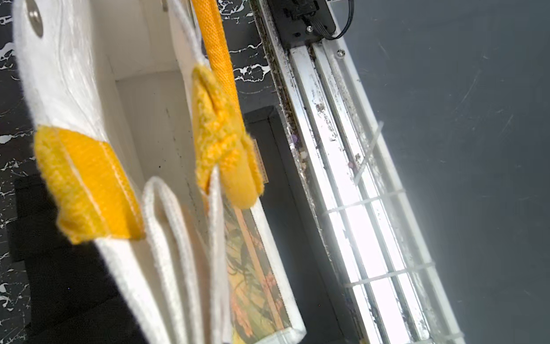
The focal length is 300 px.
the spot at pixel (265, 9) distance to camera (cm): 42
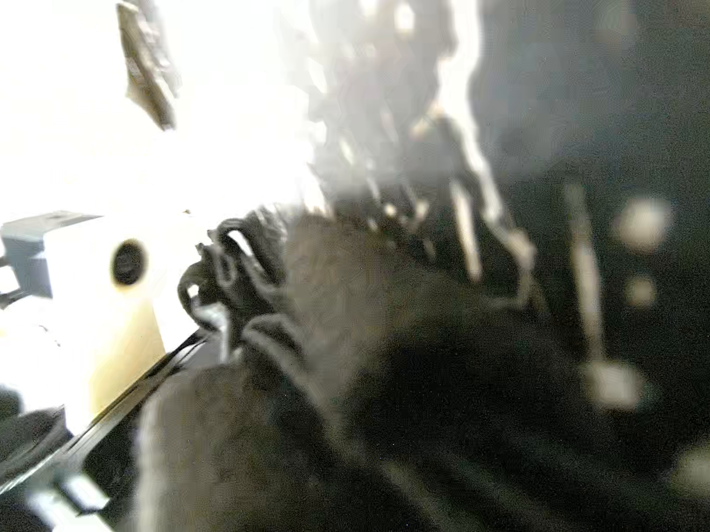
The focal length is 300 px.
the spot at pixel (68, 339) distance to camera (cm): 11
